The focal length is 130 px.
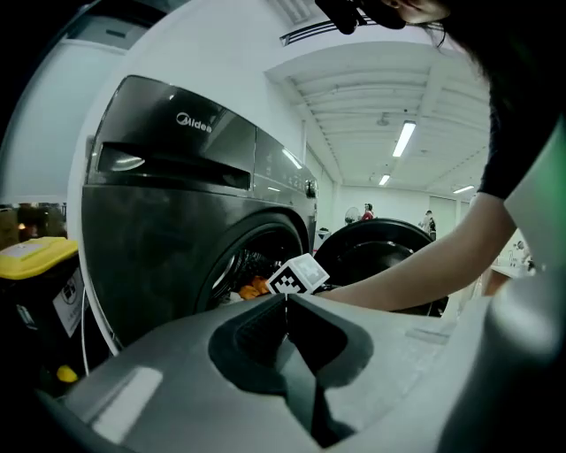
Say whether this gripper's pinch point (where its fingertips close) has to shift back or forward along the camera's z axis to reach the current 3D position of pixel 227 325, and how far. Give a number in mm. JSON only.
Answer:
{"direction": "back", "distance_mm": 50}

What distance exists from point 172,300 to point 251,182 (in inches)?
7.94

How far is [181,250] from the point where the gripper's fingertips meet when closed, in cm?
13.2

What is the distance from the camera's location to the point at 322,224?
4045 mm

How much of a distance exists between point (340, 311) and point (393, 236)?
384mm

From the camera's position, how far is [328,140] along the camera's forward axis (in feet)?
8.806

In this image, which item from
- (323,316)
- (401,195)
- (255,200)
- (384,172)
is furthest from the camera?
(401,195)

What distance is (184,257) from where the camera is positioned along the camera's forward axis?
13.4cm

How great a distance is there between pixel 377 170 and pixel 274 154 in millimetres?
4873

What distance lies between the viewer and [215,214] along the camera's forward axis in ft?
0.525

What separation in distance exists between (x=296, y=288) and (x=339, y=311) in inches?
5.45

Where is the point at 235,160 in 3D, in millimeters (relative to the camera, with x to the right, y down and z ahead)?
(-72, -99, 175)

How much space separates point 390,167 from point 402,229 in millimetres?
4522

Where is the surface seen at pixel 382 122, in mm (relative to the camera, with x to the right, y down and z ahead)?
(1397, -1530, 1350)

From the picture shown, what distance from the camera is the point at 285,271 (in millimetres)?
215

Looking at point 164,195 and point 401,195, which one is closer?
point 164,195

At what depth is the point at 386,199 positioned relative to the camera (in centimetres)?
453.0

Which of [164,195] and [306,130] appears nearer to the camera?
[164,195]

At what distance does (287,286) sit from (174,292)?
0.162 metres

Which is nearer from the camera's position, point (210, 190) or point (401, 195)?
point (210, 190)

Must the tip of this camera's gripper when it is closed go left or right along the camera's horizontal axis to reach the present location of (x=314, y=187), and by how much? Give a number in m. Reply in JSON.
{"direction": "right", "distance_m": 0.089}

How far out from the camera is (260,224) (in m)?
0.246

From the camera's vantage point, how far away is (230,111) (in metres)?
0.152

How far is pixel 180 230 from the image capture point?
12.7 cm

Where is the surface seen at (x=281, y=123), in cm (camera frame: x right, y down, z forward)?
(-4.3, -133.1, 142.3)

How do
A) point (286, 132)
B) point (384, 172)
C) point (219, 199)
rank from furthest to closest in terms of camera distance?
point (384, 172) → point (286, 132) → point (219, 199)

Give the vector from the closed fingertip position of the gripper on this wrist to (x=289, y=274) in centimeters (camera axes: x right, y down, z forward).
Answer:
(-0.1, 2.1, 10.0)
